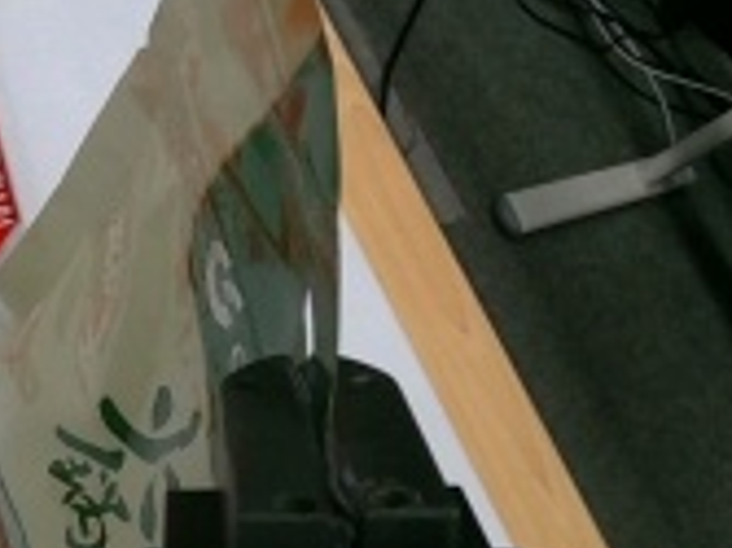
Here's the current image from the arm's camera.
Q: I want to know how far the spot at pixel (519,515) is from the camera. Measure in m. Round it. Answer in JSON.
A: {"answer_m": 0.49}
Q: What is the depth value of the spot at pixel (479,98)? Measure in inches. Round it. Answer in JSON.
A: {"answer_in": 67}
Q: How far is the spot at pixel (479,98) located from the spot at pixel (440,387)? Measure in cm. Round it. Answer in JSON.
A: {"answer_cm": 126}
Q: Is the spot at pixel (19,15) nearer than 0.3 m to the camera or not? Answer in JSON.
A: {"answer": false}
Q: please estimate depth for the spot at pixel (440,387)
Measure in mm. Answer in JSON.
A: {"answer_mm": 490}
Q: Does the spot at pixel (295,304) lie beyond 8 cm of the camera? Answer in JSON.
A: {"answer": true}
